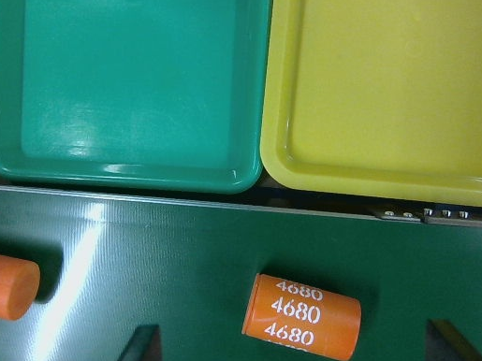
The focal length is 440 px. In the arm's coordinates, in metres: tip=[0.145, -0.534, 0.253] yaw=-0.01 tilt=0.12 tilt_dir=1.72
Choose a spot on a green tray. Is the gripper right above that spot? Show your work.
Green tray: at (128, 56)
Spot straight below the gripper: (279, 249)
Error right in the image ~ -0.135 m
Error up in the image ~ 0.175 m
Image right, in the arm's axes = (cos(yaw), sin(yaw)) = (cos(-0.01), sin(-0.01)) = (1.000, -0.010)
Image up, in the arm's axes = (-sin(yaw), cos(yaw)) = (0.010, 1.000)
Move = error right * image right + error up * image up = -0.135 * (1.000, -0.010) + 0.175 * (0.010, 1.000) = (-0.133, 0.176) m
Target = tip + move = (0.145, -0.534) + (-0.133, 0.176) = (0.012, -0.358) m
Distance to move = sqrt((-0.133)**2 + 0.176**2) = 0.221 m
Lined up (within 0.02 m)? 0.221 >= 0.02, so no
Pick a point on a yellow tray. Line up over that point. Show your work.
Yellow tray: at (411, 89)
Spot straight below the gripper: (279, 249)
Error right in the image ~ 0.127 m
Error up in the image ~ 0.137 m
Image right, in the arm's axes = (cos(yaw), sin(yaw)) = (cos(-0.01), sin(-0.01)) = (1.000, -0.010)
Image up, in the arm's axes = (-sin(yaw), cos(yaw)) = (0.010, 1.000)
Move = error right * image right + error up * image up = 0.127 * (1.000, -0.010) + 0.137 * (0.010, 1.000) = (0.128, 0.136) m
Target = tip + move = (0.145, -0.534) + (0.128, 0.136) = (0.273, -0.398) m
Distance to move = sqrt(0.128**2 + 0.136**2) = 0.187 m
Already lined up (within 0.02 m)? 0.187 >= 0.02, so no
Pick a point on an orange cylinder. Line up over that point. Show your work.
Orange cylinder: at (295, 315)
Spot straight below the gripper: (279, 249)
Error right in the image ~ 0.010 m
Error up in the image ~ -0.045 m
Image right, in the arm's axes = (cos(yaw), sin(yaw)) = (cos(-0.01), sin(-0.01)) = (1.000, -0.010)
Image up, in the arm's axes = (-sin(yaw), cos(yaw)) = (0.010, 1.000)
Move = error right * image right + error up * image up = 0.010 * (1.000, -0.010) + (-0.045) * (0.010, 1.000) = (0.010, -0.045) m
Target = tip + move = (0.145, -0.534) + (0.010, -0.045) = (0.155, -0.579) m
Distance to move = sqrt(0.010**2 + (-0.045)**2) = 0.046 m
Already lined up (within 0.02 m)? 0.046 >= 0.02, so no
